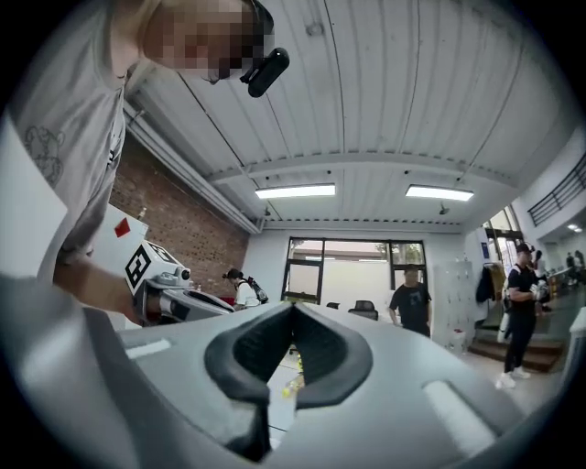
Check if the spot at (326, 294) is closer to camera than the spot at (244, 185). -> No.
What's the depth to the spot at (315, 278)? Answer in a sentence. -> The photo places the spot at (315, 278) at a depth of 3.28 m.
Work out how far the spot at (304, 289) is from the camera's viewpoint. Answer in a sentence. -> Measured from the camera, the spot at (304, 289) is 3.25 m away.
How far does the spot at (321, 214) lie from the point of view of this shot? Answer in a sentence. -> The photo places the spot at (321, 214) at a depth of 3.14 m.
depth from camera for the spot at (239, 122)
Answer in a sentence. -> The z-distance from the camera to the spot at (239, 122) is 1.34 m.
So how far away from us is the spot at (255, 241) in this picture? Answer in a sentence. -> The photo places the spot at (255, 241) at a depth of 3.79 m.
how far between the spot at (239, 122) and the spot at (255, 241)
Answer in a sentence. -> Measured in 3D, the distance from the spot at (239, 122) to the spot at (255, 241) is 2.94 m.
